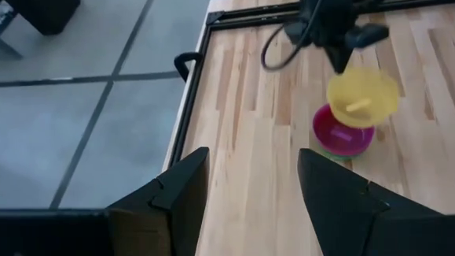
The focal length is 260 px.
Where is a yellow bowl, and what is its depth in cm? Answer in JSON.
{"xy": [363, 93], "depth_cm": 48.3}
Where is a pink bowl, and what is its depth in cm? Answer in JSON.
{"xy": [344, 140], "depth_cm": 56.3}
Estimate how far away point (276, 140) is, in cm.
63.0
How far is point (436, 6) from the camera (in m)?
0.73
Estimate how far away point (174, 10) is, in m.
2.76
